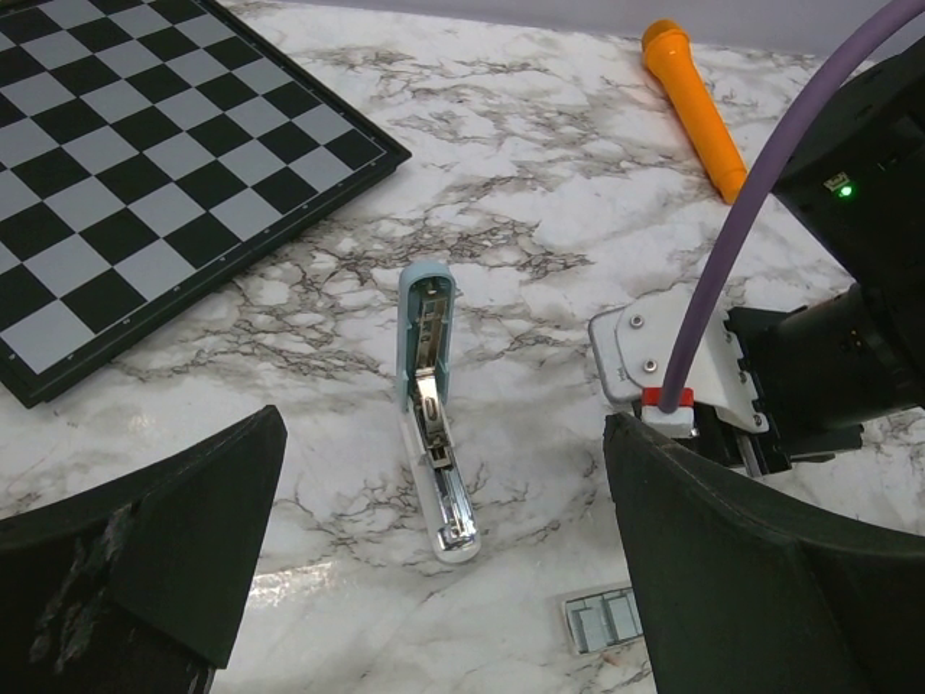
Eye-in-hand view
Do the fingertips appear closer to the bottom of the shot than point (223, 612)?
No
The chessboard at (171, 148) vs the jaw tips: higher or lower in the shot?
Higher
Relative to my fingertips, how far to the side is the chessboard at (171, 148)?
Left 21.0 centimetres
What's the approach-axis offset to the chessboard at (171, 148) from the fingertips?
29.8 centimetres
